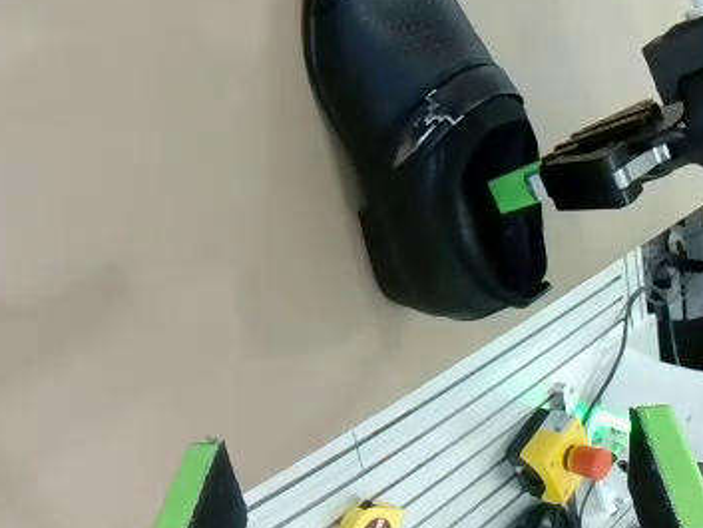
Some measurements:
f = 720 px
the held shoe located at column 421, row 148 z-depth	14.9 in
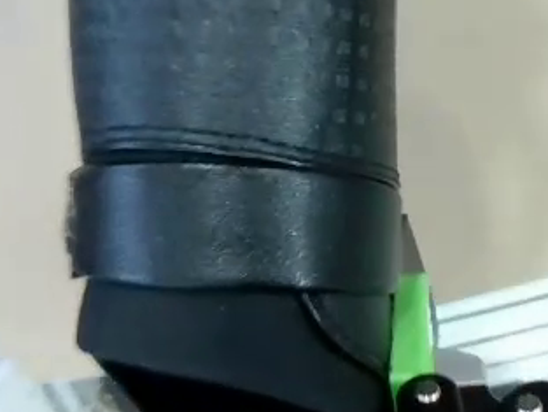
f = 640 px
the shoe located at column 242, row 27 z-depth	4.0 in
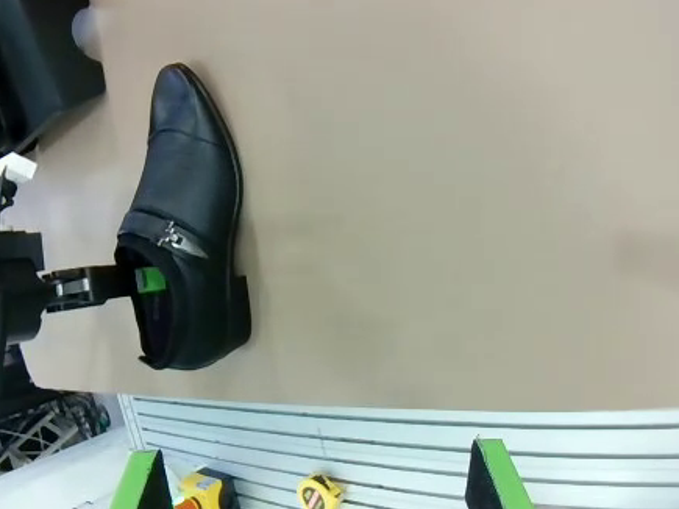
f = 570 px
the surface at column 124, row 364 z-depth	27.4 in
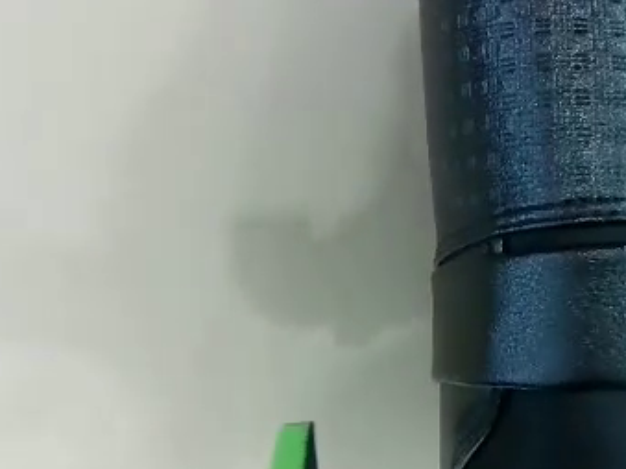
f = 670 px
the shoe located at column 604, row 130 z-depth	3.7 in
